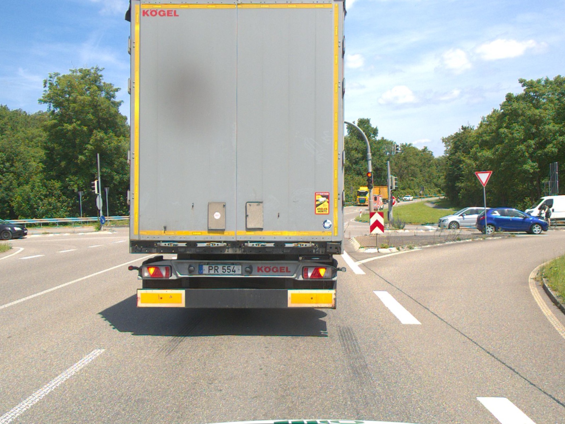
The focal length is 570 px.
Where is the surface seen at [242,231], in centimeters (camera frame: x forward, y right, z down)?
(665, -46, 21)

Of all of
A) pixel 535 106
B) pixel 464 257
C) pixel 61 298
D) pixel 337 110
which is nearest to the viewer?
pixel 337 110

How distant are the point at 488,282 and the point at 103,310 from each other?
25.3 ft

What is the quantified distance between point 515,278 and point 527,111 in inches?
1661

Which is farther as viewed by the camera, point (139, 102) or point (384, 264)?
point (384, 264)

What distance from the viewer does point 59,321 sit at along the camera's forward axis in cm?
785

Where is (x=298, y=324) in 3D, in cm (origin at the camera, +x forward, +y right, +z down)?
(700, 19, 131)

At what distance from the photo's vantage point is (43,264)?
16546 millimetres

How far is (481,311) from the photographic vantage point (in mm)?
8556

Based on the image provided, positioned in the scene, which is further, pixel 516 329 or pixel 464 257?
pixel 464 257

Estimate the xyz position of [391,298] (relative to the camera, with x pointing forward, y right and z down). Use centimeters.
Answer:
(979, 188, 142)

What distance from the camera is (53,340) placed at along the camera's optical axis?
6.80 meters

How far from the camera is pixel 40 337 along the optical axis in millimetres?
6976

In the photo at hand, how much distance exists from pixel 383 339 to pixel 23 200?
5249 cm

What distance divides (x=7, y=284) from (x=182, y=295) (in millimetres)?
7058

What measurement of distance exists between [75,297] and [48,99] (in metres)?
47.6

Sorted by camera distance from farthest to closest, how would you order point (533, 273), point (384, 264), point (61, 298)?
1. point (384, 264)
2. point (533, 273)
3. point (61, 298)

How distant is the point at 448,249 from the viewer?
21.0 metres

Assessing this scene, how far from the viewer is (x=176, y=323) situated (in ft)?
23.6

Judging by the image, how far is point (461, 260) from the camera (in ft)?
54.5

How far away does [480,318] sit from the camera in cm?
806

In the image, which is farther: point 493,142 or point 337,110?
point 493,142

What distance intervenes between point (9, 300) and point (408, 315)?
667 cm
